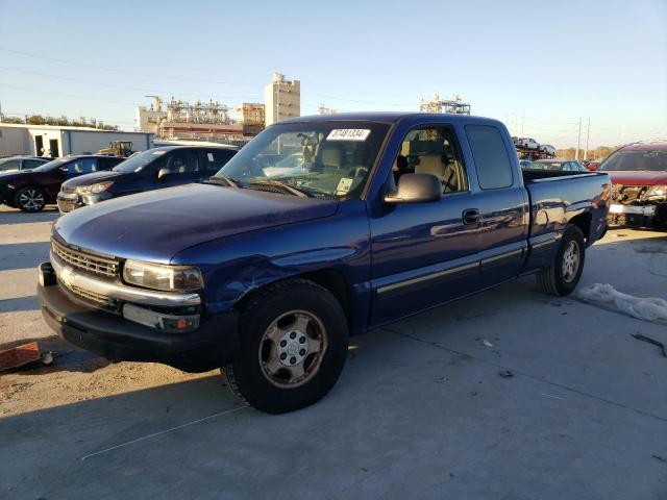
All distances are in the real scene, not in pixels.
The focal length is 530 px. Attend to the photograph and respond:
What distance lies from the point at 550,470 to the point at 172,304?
213 cm

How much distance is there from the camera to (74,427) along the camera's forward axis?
309cm

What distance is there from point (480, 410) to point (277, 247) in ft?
5.46

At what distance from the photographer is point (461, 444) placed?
2979 millimetres

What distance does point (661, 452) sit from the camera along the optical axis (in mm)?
2930

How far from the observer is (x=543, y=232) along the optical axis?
17.7 feet

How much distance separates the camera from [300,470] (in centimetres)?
272

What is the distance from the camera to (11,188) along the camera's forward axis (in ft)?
45.6

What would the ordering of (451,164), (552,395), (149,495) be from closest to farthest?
(149,495), (552,395), (451,164)

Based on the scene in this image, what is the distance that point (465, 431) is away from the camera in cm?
311

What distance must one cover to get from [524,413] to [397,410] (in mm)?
802

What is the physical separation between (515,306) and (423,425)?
9.56 ft

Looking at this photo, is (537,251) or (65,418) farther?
(537,251)

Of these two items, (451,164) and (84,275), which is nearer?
(84,275)

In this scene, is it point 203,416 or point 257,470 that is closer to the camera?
point 257,470

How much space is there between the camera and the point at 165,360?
9.19 feet

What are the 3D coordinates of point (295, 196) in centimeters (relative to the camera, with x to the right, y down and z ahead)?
(-26, -36, 359)

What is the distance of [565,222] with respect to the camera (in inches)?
228

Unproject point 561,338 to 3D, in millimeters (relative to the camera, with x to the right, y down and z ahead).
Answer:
(2037, 788, 4750)

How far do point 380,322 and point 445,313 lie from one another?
71.2 inches

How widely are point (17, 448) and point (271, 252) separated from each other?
68.0 inches

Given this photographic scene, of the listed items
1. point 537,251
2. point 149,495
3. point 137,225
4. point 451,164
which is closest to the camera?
point 149,495

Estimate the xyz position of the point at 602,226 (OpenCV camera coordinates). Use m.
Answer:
(3.39, -0.29, 6.68)
